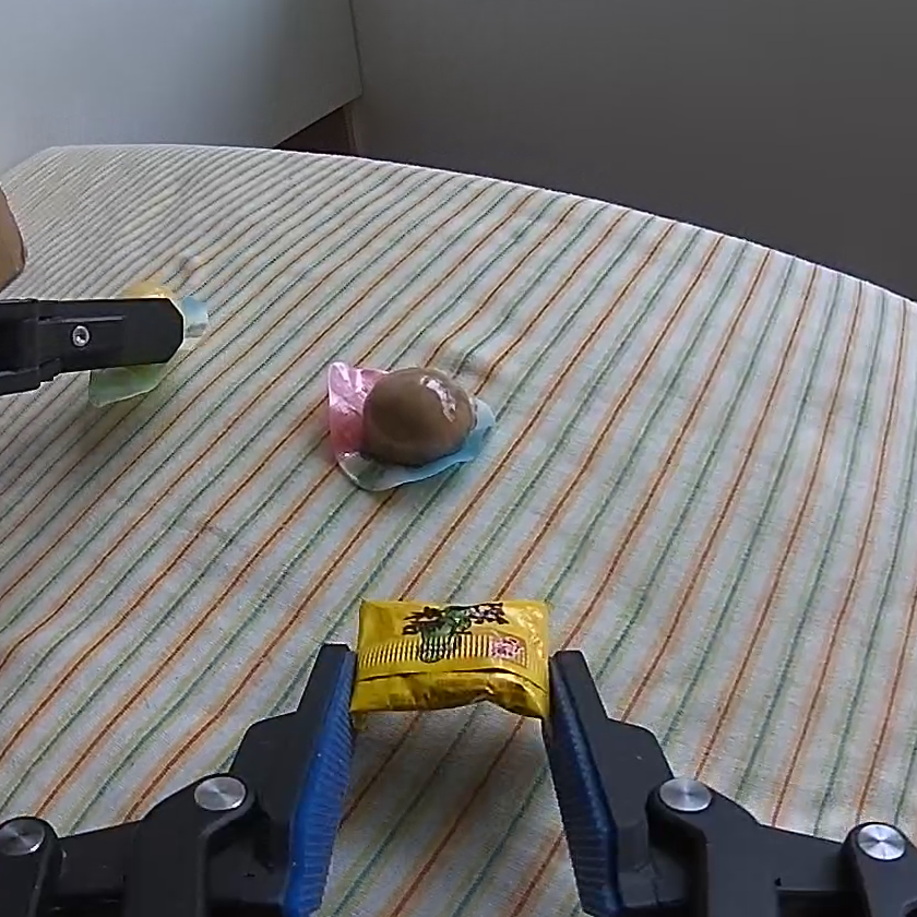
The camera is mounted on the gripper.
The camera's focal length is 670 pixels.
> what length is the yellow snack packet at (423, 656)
approx. 0.033 m
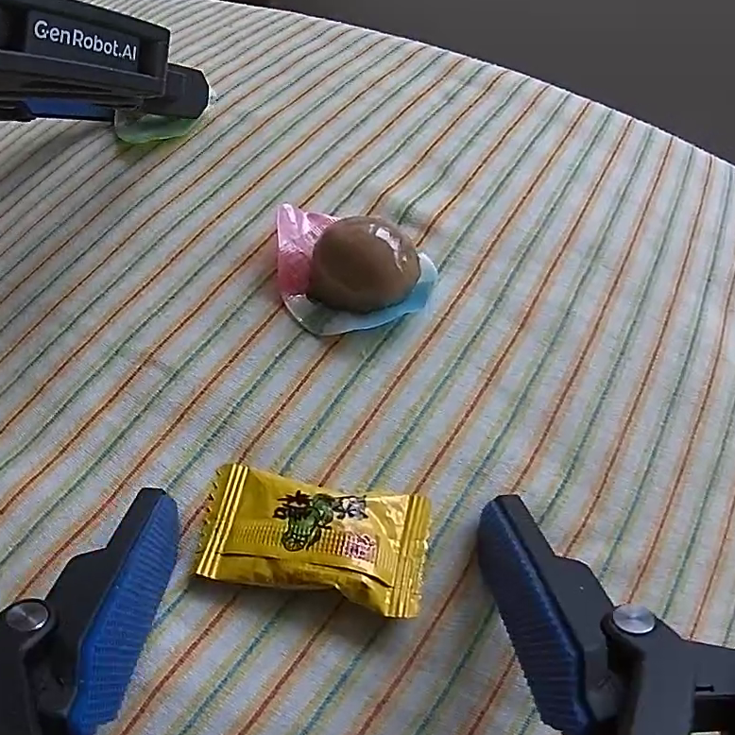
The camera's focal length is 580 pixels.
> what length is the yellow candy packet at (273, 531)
approx. 0.047 m
